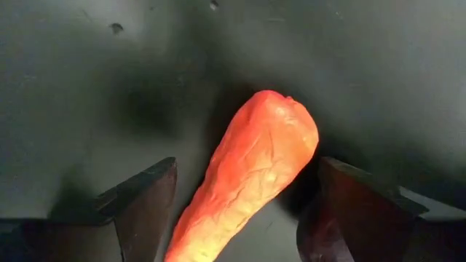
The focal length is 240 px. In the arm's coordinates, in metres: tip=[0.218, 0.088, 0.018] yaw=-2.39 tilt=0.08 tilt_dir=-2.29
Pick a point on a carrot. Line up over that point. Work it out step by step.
Carrot: pixel (251, 175)
Where the gripper would land: (254, 169)
Gap right in the picture ≈ -0.002 m
Gap up in the picture ≈ 0.001 m
Picture right, in the arm's axes = (cos(yaw), sin(yaw)) = (cos(-2.39), sin(-2.39)) = (-0.731, -0.683)
Picture up, in the arm's axes = (-sin(yaw), cos(yaw)) = (0.683, -0.731)
Move = gap right × picture right + gap up × picture up = -0.002 × (-0.731, -0.683) + 0.001 × (0.683, -0.731) = (0.002, 0.001) m
New position = tip + move = (0.218, 0.088) + (0.002, 0.001) = (0.220, 0.089) m
Distance to move = √(0.002² + 0.001²) = 0.002 m
Lined up already (within 0.02 m)? 0.002 < 0.02, so yes
